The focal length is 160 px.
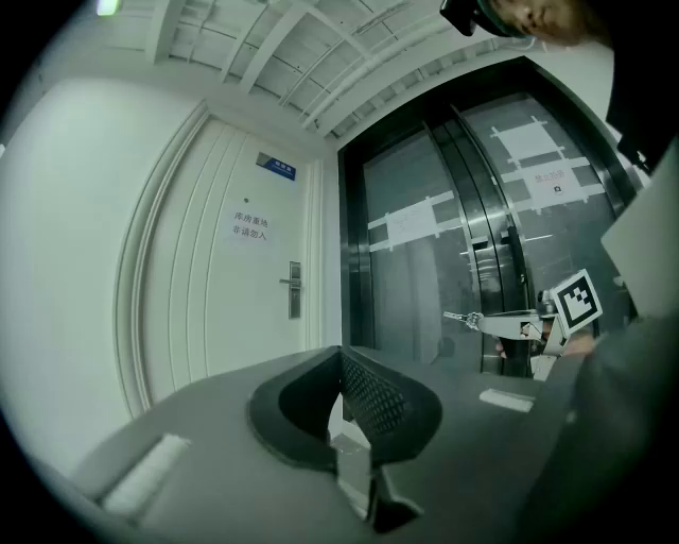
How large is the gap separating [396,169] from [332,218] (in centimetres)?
63.8

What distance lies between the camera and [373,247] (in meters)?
1.14

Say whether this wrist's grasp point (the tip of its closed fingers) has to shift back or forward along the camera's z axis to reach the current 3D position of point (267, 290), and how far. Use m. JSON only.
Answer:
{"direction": "forward", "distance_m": 0.697}

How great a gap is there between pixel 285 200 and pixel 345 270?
627 millimetres

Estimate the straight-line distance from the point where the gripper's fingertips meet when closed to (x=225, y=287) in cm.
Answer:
78.3

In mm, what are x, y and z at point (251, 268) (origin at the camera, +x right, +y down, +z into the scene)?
(-460, 1, 768)

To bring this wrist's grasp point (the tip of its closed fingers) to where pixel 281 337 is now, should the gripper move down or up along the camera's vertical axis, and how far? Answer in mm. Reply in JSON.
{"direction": "down", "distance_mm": 328}

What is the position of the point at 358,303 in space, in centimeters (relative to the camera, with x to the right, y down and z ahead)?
(12.5, 25.0, 111.4)

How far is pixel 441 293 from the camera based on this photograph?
77.8 cm

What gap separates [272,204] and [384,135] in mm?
1214

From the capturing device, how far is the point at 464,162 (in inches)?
29.37

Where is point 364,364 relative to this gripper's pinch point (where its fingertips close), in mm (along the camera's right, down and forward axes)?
(5, 0, -31)

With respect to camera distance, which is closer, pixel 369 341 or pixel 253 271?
pixel 253 271

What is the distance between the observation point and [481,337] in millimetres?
598

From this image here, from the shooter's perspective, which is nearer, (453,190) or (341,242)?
(453,190)

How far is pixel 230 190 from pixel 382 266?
104.0cm

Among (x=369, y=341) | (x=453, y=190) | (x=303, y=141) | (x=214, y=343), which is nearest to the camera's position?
(x=214, y=343)

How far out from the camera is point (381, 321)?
1.01 meters

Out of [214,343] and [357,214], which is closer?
[214,343]

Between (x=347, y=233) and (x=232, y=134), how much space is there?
1064 millimetres

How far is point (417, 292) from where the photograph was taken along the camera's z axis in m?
0.88

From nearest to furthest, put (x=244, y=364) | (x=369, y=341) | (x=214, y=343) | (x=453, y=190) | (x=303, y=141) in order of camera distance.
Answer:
1. (x=214, y=343)
2. (x=244, y=364)
3. (x=453, y=190)
4. (x=369, y=341)
5. (x=303, y=141)

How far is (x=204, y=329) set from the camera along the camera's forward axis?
22.03 inches

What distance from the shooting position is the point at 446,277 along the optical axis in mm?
776

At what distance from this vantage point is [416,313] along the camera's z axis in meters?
0.86

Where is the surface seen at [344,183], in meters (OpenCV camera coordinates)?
(0.033, -0.735, 1.285)

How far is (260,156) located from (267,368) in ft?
4.03
